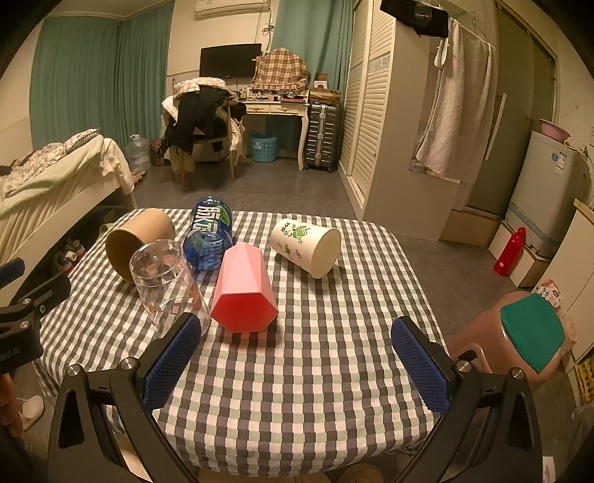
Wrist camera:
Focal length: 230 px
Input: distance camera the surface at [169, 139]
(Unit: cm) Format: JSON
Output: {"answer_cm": 149}
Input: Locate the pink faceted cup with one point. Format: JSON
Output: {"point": [243, 294]}
